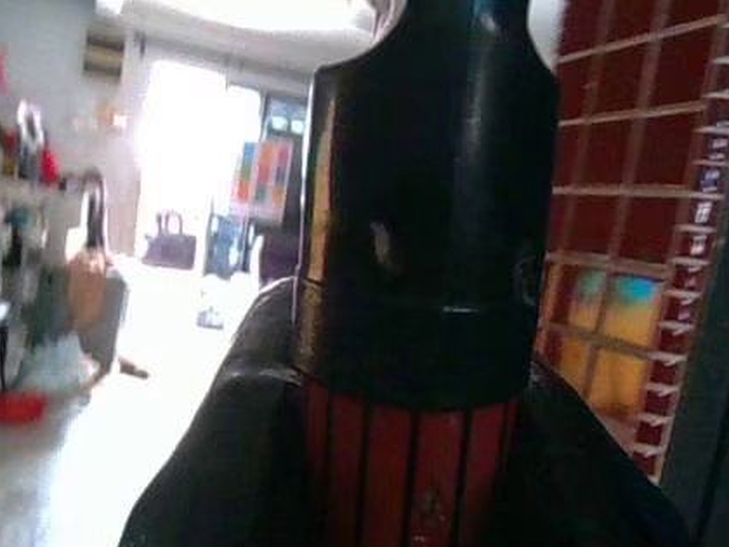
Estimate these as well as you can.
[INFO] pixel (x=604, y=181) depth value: 0.465 m
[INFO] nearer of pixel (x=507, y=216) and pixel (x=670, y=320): Pixel (x=507, y=216)
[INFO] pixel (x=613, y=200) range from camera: 0.458 m
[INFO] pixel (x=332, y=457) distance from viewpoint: 0.065 m
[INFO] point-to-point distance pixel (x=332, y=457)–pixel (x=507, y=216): 0.027 m
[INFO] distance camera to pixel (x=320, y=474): 0.065 m
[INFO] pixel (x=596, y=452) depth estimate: 0.065 m
